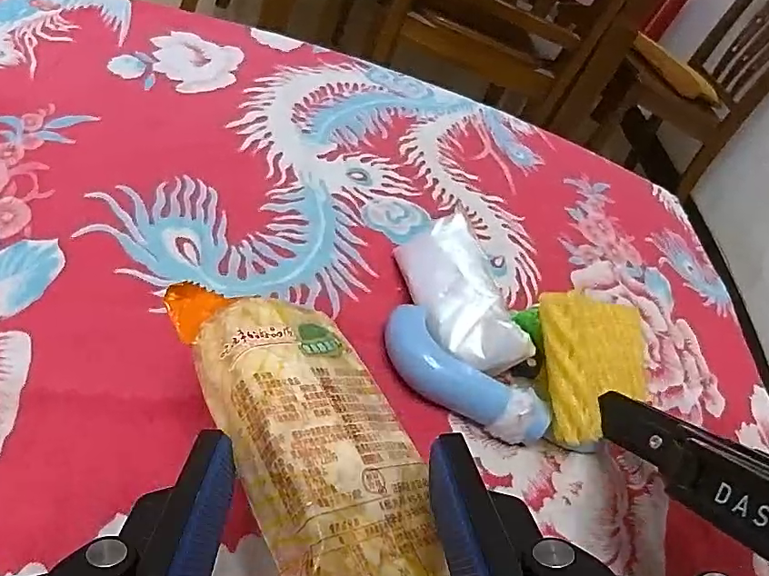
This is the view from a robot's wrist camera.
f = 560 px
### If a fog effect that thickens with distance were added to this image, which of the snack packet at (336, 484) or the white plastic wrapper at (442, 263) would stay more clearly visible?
the snack packet

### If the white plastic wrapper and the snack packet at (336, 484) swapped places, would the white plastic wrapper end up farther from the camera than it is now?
no

